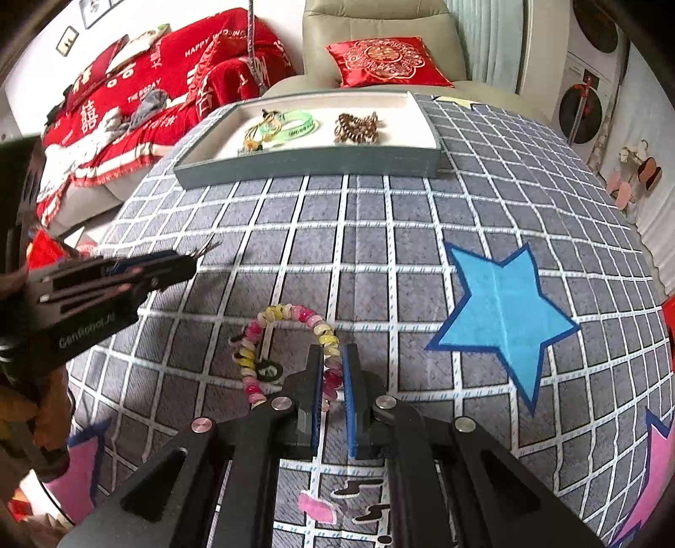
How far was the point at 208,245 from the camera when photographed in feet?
0.681

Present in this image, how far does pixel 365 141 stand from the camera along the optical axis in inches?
10.33

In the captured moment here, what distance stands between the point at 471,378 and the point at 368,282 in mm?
92

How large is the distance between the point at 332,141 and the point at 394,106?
15.5cm

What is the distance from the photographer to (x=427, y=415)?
0.124 metres

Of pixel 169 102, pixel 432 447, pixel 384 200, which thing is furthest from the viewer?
pixel 169 102

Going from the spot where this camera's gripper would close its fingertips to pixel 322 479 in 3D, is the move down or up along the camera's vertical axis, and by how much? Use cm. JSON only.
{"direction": "down", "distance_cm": 6.6}

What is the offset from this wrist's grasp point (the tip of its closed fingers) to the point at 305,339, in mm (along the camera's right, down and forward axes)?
(-16, -5, 27)

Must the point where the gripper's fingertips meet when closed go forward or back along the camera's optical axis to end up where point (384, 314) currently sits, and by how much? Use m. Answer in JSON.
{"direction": "forward", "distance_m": 0.030}

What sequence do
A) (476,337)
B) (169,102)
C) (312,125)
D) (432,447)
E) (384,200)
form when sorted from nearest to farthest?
(432,447) < (476,337) < (384,200) < (312,125) < (169,102)

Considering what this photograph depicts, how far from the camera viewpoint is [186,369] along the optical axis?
152mm

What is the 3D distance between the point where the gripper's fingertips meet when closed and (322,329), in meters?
0.016

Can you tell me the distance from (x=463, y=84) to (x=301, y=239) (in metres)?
1.030

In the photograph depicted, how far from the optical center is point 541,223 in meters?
0.186

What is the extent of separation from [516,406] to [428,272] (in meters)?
0.110

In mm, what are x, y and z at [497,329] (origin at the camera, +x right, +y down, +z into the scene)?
(110, 27, 144)

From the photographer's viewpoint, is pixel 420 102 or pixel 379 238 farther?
pixel 420 102

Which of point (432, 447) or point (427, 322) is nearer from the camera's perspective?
point (432, 447)

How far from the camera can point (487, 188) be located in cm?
21.5

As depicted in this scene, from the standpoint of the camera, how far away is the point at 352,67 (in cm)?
68.6

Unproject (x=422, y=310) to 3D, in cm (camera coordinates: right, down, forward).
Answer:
(5.9, 1.4, 15.8)

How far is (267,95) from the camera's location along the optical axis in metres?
0.634

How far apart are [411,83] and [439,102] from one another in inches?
18.65

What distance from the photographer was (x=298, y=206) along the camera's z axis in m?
0.220

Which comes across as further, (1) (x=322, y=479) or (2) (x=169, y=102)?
(2) (x=169, y=102)

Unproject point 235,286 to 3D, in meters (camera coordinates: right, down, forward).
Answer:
(-0.070, -0.001, 0.183)

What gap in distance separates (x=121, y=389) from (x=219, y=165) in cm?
23.3
